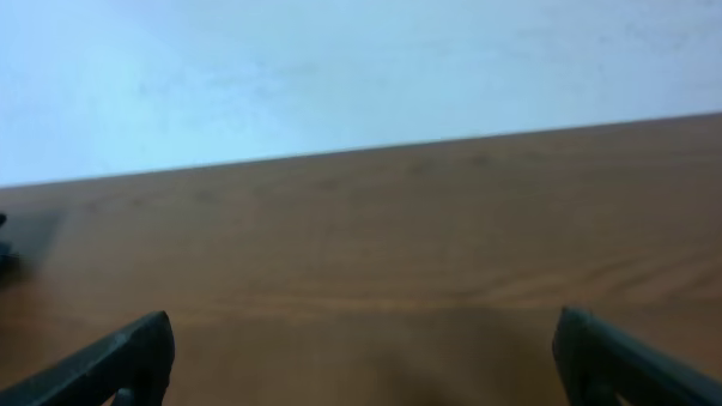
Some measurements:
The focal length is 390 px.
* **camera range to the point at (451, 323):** 33.8 centimetres
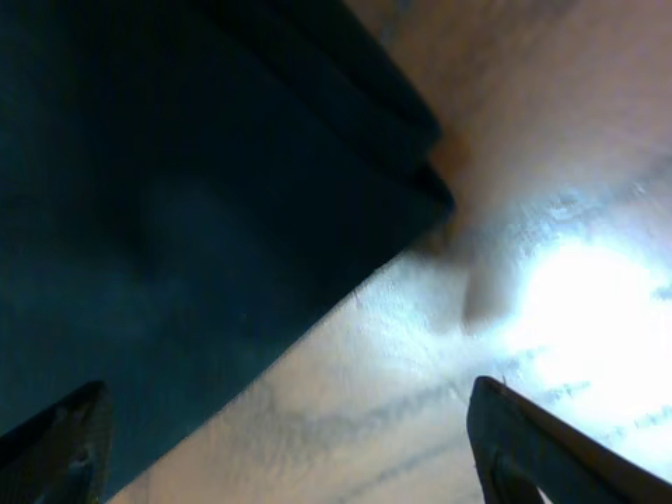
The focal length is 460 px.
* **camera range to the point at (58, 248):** 11.9 centimetres
